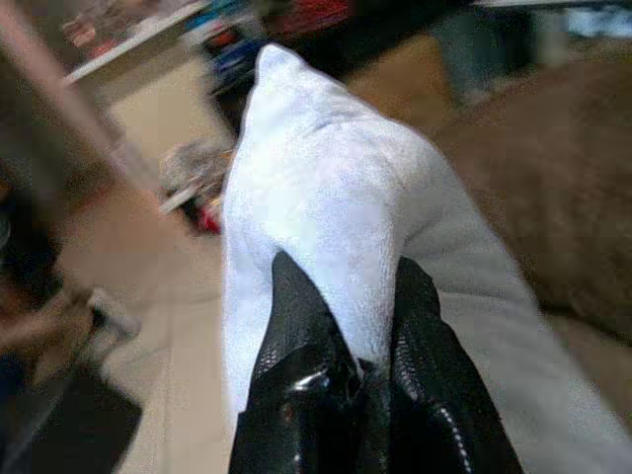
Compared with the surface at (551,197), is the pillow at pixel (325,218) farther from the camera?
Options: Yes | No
No
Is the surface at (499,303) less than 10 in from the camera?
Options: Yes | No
Yes
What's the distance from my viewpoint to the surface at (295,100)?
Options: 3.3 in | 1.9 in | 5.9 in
5.9 in
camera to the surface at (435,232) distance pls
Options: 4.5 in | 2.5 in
4.5 in
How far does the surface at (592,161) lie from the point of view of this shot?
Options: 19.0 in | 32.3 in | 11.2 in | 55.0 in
19.0 in
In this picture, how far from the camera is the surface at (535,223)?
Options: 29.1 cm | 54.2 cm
54.2 cm
